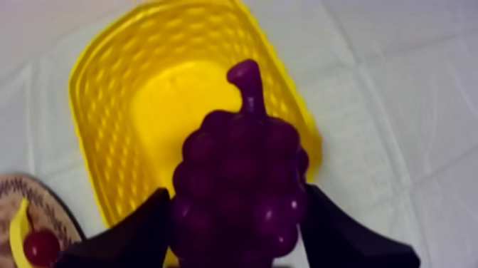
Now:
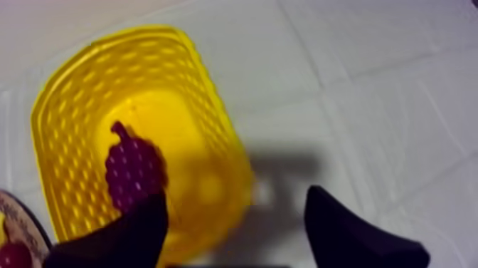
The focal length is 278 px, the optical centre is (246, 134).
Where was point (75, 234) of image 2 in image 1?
[120, 215]
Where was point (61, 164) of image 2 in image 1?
[101, 138]
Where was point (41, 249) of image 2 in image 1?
[71, 237]
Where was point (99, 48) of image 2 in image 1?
[145, 13]
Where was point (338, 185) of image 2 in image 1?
[379, 157]
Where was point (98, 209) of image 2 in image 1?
[140, 188]
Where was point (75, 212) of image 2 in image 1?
[119, 191]
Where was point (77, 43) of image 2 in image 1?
[103, 15]
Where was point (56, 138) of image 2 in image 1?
[94, 110]
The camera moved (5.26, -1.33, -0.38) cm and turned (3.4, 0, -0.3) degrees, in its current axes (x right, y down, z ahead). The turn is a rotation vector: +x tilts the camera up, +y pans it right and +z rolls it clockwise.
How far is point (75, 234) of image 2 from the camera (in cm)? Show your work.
Match in image 1: (120, 215)
Lens distortion: too large to triangulate
Estimated depth ≈ 20.4 cm
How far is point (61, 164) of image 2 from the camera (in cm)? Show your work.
Match in image 1: (101, 138)
Lens distortion: too large to triangulate
Estimated depth ≈ 23.1 cm
